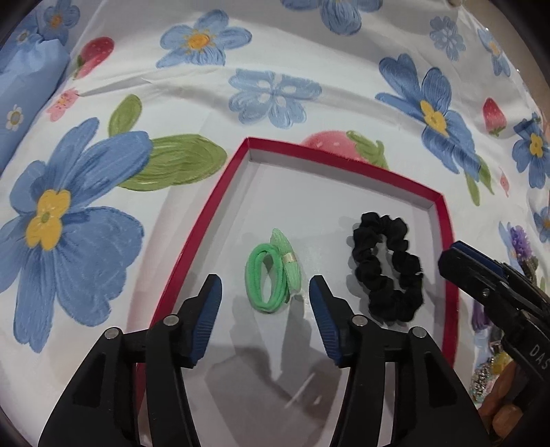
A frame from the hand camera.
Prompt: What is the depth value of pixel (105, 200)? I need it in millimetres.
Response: 153 mm

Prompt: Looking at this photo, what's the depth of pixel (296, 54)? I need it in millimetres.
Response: 237 mm

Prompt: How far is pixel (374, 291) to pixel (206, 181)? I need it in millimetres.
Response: 163 mm

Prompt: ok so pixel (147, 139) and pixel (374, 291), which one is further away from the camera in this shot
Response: Pixel (147, 139)

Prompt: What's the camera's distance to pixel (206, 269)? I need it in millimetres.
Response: 143 mm

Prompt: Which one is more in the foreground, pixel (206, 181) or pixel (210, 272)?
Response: Pixel (210, 272)

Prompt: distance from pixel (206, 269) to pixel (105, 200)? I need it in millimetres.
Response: 118 mm

